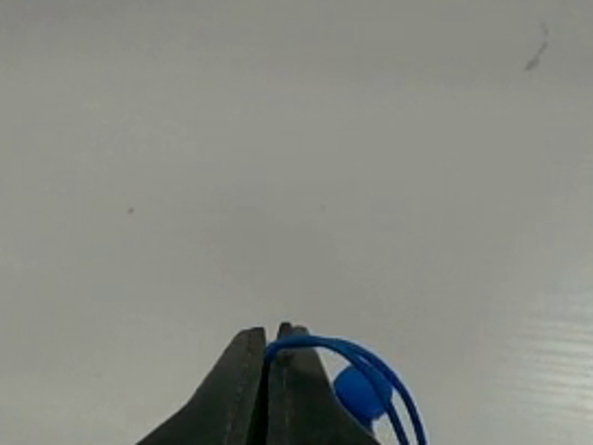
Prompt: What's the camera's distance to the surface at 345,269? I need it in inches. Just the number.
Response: 15.9

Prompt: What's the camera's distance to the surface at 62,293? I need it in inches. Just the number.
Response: 17.4

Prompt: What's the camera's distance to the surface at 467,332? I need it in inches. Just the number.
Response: 14.8

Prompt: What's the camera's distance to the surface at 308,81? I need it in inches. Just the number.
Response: 17.7

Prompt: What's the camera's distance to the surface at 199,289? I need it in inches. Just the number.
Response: 16.6

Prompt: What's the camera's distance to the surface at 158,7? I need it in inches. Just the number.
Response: 19.7

